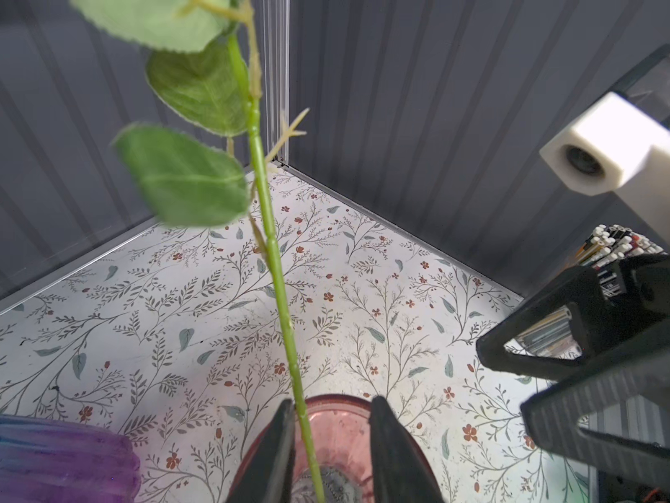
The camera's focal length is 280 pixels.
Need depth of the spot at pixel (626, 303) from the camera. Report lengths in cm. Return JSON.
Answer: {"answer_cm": 15.6}
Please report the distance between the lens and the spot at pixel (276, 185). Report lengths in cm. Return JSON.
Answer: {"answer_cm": 62.2}
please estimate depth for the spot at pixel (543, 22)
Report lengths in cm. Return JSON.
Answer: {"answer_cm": 35.4}
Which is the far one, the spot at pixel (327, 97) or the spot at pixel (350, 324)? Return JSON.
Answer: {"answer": "spot at pixel (327, 97)"}
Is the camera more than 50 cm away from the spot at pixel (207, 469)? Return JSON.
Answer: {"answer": false}
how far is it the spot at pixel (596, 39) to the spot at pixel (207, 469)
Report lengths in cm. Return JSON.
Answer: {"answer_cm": 63.3}
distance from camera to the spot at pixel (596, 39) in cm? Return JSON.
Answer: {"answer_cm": 33.7}
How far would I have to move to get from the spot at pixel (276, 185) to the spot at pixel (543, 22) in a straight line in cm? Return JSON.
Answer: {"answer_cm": 49.1}
